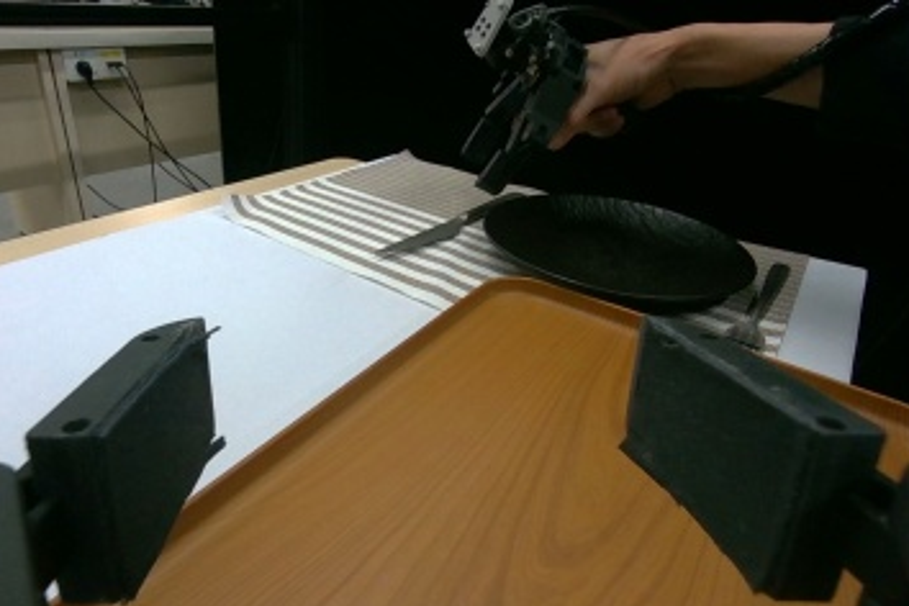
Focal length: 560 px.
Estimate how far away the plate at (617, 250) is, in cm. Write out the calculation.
Actual span ≈ 19.8 cm
Opposite edges: (495, 211), (743, 287)
Span in the image = √((743 - 495)² + (287 - 211)²) = 259 px
Distance from the camera = focal length × actual span / span in the image = 560 × 19.8 / 259 = 42.8 cm
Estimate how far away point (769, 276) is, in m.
0.45
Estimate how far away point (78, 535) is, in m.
0.07
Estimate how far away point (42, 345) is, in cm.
32.7
